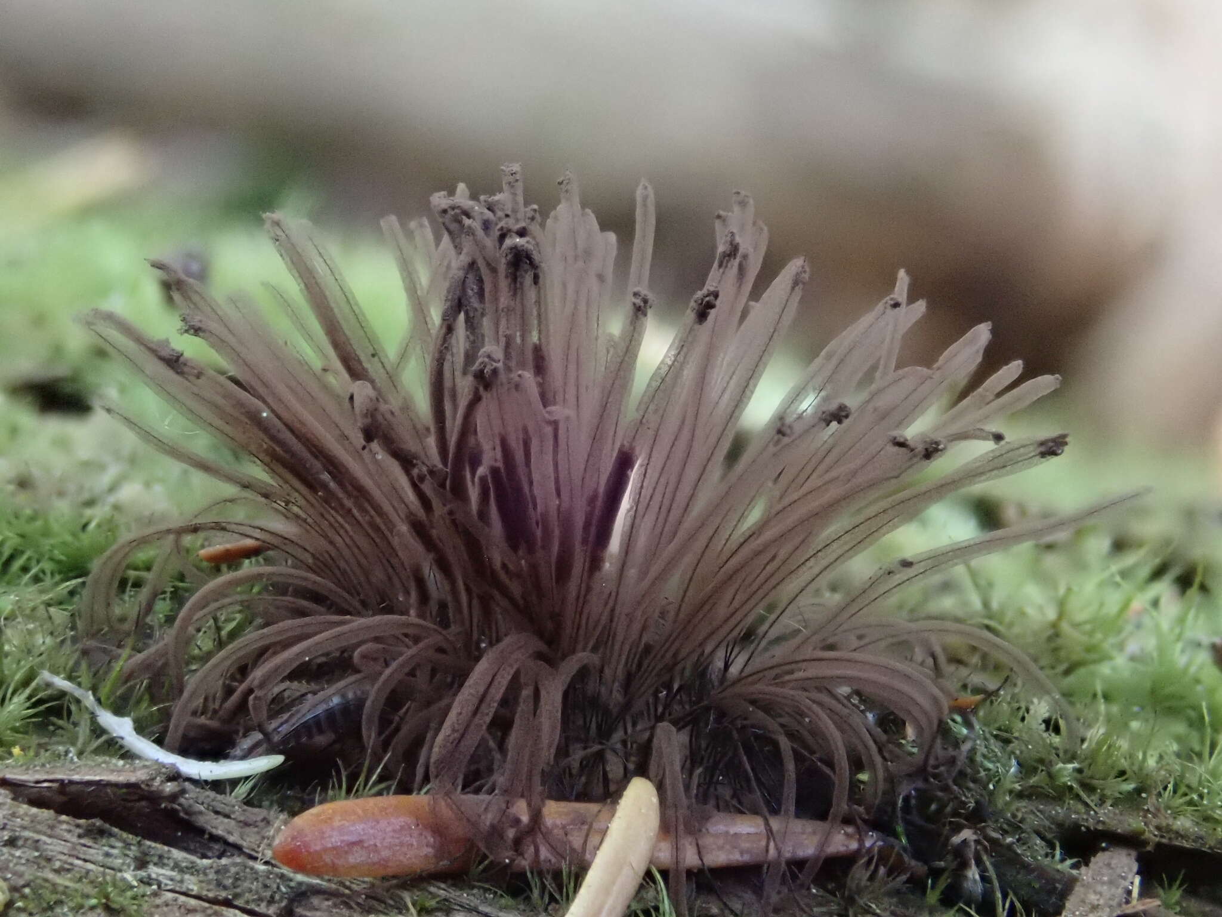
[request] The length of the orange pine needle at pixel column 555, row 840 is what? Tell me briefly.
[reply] close to 14 millimetres
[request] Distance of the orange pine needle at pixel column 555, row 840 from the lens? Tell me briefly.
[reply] Approximately 33 millimetres.
